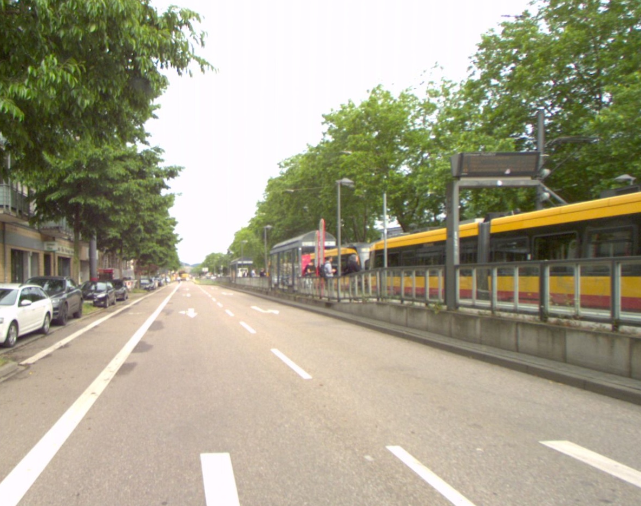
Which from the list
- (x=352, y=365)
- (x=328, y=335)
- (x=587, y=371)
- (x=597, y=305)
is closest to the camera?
(x=587, y=371)

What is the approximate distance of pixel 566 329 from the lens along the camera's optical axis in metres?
8.20

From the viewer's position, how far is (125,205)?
20.0 metres

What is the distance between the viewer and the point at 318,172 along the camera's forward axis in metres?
50.3

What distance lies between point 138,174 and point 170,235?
2736 centimetres

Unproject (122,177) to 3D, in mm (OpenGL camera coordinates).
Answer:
(-8188, 3171, -19033)

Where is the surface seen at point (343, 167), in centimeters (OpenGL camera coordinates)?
(108, 699, -4323)

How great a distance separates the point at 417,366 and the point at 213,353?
13.6ft

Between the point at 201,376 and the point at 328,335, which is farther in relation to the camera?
the point at 328,335

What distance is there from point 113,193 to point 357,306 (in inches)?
480

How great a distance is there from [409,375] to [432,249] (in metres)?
16.7

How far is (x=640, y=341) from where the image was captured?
7092 mm

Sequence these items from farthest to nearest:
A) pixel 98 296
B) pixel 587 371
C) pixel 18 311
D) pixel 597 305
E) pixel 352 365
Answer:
pixel 98 296
pixel 597 305
pixel 18 311
pixel 352 365
pixel 587 371

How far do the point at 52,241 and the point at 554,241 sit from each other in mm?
26638

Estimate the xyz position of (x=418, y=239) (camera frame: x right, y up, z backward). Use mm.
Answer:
(4177, 592, -26223)

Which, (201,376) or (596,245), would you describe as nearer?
(201,376)

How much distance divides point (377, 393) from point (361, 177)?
122ft

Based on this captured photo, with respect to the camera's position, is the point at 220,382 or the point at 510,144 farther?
the point at 510,144

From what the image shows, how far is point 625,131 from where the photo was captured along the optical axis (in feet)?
106

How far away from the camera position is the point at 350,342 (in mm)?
11973

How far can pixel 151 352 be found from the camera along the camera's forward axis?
10.4 metres

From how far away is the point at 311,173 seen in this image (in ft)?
192

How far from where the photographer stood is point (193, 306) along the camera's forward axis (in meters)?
25.8
